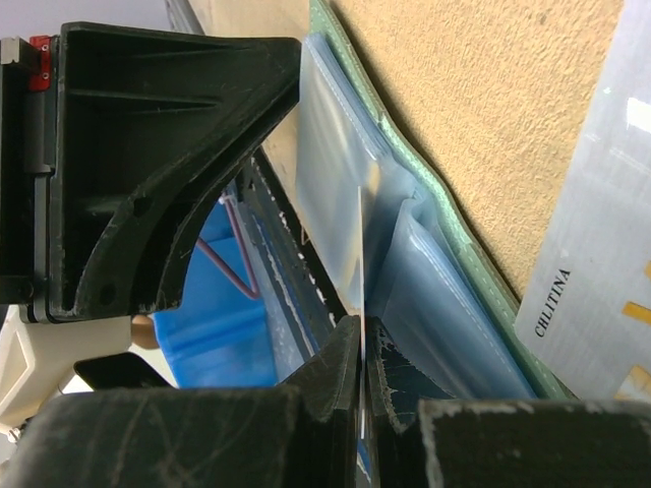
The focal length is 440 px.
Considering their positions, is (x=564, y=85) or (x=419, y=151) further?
(x=419, y=151)

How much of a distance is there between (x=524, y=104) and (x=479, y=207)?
0.091 feet

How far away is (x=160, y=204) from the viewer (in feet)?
0.544

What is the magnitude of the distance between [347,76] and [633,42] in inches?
3.75

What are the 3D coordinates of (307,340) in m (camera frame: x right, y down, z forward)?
(-0.012, 0.068, 0.313)

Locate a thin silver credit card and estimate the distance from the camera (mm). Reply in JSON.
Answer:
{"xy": [361, 256], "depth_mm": 148}

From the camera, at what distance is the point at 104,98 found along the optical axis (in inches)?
6.38

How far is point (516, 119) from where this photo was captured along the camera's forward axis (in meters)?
0.082

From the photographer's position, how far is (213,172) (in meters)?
0.179

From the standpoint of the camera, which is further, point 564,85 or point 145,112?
point 145,112

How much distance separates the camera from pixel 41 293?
156 millimetres

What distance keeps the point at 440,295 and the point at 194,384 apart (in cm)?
48.3

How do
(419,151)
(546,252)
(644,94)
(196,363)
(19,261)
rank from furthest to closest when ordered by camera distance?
(196,363) > (19,261) > (419,151) > (546,252) > (644,94)

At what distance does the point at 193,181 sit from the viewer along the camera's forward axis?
17.4 cm

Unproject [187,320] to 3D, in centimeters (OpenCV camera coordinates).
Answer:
(-14.9, 8.4, 49.6)

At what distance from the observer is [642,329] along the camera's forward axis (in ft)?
0.216

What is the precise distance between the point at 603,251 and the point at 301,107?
0.127m

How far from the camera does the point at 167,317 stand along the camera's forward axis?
49.8 cm
